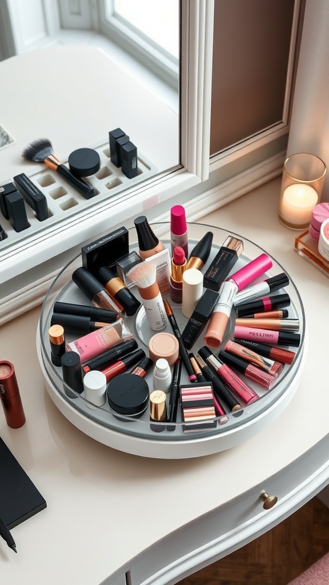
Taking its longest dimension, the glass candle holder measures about 0.10 m.
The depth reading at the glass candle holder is 1.27 m.
